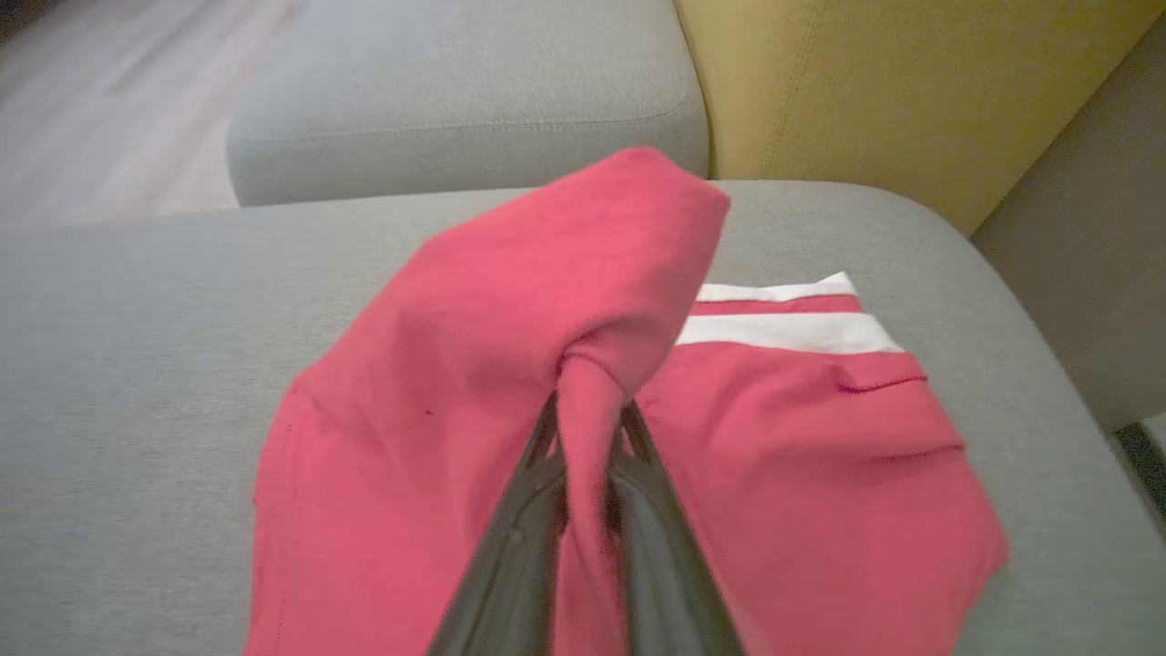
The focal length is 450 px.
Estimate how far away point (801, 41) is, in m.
0.360
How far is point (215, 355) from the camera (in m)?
0.254
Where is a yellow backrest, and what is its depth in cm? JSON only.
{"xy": [908, 97], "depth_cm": 37.2}
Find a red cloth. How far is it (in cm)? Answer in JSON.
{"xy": [884, 511], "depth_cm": 17.8}
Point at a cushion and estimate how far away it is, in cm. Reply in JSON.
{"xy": [447, 94], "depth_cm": 47.1}
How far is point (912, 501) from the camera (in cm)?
18.1
